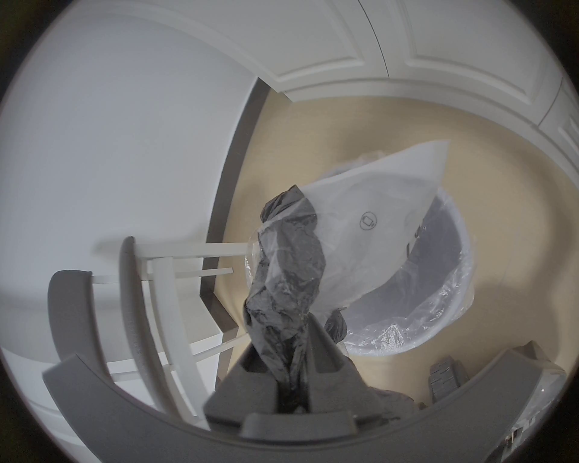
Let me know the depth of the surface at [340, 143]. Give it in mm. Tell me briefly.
Depth: 415 mm.
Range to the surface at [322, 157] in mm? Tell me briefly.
Maybe 451 mm.
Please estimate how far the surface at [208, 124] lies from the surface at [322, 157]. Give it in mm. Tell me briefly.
About 483 mm apart.
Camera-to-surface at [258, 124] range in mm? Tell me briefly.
Estimated at 649 mm.
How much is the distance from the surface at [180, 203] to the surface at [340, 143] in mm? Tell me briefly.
Somewhere around 642 mm.
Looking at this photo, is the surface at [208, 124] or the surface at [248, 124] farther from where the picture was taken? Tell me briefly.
It would be the surface at [248, 124].
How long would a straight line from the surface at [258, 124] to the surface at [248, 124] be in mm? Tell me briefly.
approx 48 mm
